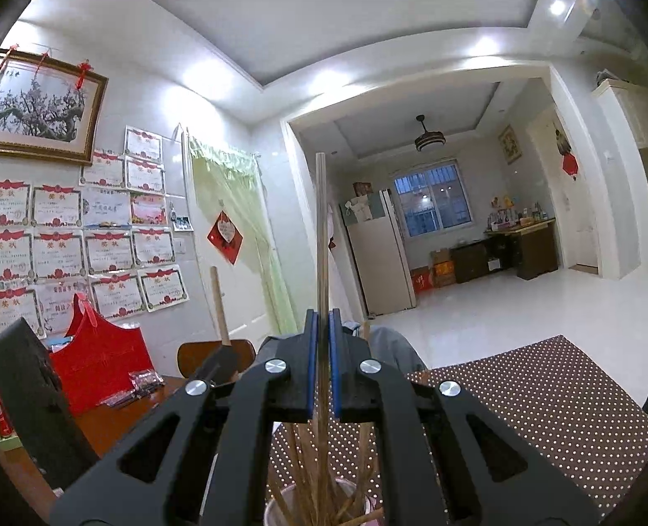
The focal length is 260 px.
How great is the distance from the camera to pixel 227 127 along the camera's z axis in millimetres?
1961

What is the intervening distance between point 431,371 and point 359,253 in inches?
125.58

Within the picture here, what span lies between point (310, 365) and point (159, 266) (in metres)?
1.318

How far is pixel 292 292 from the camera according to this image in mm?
2354

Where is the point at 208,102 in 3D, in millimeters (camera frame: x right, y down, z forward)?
(-988, -1365, 1731)

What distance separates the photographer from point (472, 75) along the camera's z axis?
65.93 inches

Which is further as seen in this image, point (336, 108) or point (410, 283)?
point (410, 283)

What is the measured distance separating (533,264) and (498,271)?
107.8 cm

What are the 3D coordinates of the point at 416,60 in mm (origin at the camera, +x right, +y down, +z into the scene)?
(835, -1791, 1663)

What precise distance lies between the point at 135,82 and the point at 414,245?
171.97 inches

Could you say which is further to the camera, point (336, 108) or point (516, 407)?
point (336, 108)

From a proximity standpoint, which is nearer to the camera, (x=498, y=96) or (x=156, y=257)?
(x=156, y=257)

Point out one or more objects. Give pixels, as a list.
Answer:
- grey chopstick (322, 244)
- cup (277, 519)

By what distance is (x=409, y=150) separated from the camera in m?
3.974

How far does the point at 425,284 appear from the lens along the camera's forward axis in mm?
4125

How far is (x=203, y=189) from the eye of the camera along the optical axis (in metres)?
1.609

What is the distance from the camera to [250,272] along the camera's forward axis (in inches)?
81.92

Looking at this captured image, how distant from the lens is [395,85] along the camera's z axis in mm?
1891
